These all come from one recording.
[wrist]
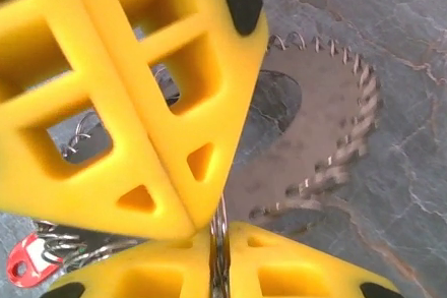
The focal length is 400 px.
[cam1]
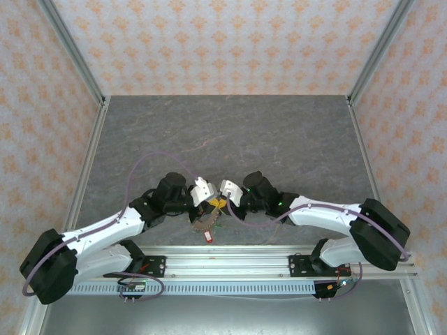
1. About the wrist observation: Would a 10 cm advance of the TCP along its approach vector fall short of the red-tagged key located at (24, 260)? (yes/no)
no
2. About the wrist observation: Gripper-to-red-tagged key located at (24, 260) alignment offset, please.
left: 9.3 cm, down: 7.9 cm
